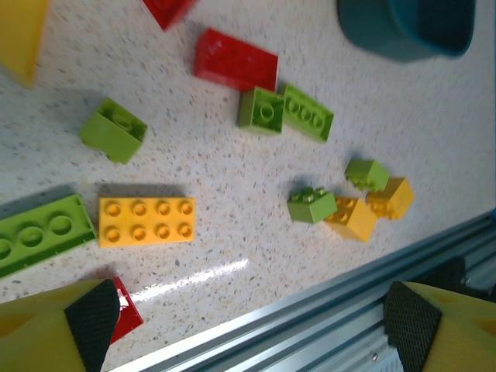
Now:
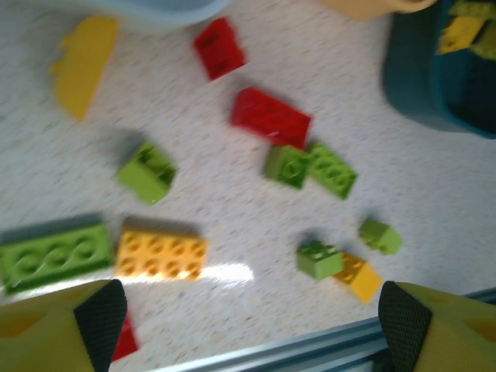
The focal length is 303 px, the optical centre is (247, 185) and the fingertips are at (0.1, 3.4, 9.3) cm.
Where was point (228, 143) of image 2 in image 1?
[196, 96]
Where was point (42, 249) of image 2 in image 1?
[10, 230]
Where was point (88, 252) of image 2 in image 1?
[65, 227]
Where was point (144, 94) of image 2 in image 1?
[96, 51]
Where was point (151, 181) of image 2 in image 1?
[121, 139]
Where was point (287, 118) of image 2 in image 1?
[253, 60]
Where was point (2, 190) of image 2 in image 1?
out of view
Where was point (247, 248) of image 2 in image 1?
[237, 204]
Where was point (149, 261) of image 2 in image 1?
[134, 225]
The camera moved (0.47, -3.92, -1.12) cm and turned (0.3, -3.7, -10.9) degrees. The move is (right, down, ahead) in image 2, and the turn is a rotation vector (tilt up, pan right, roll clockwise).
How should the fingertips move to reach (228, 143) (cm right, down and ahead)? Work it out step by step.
Match in image 1: (196, 96)
Lens distortion: small
Corrected for the turn = (196, 96) rotated by (-0.3, 3.7, 10.9) degrees = (233, 92)
Shift in y = 92 - 143 = -51 px
Pixels from centre = 92 - 185 = -93 px
Depth = (focal length * move down - pixels from centre * move ahead) / shift = (303 * (-3.92) - (-93) * (-1.12)) / (-51) = (-1187.76 - 104.16) / (-51) = -1291.92 / (-51) = 25.3 cm
Right of the camera = (x - centre x) * depth / focal length = (228 - 247) * 25.3 / 303 = -1.6 cm
Down from the camera = (y - centre y) * depth / focal length = (143 - 185) * 25.3 / 303 = -3.5 cm
From the fingertips = (right, down, depth) - fingertips = (-1.6, -3.5, 25.3) - (0.1, 3.4, 9.3) = (-1.7, -6.9, 16.0) cm
Would the fingertips close on that exact spot? no
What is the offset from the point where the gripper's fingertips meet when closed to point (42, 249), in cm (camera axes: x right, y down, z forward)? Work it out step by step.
Match in image 1: (10, 230)
Lens distortion: small
Corrected for the turn = (10, 230) rotated by (-0.3, 3.7, 10.9) degrees = (36, 188)
Shift in y = 188 - 249 = -61 px
Pixels from centre = 188 - 185 = 3 px
Depth = (focal length * move down - pixels from centre * move ahead) / shift = (303 * (-3.92) - 3 * (-1.12)) / (-61) = (-1187.76 - (-3.36)) / (-61) = -1184.4 / (-61) = 19.4 cm
Right of the camera: about -13.3 cm
Down from the camera: about 4.2 cm
From the fingertips = (right, down, depth) - fingertips = (-13.3, 4.2, 19.4) - (0.1, 3.4, 9.3) = (-13.4, 0.8, 10.1) cm
Would the fingertips close on that exact spot? no
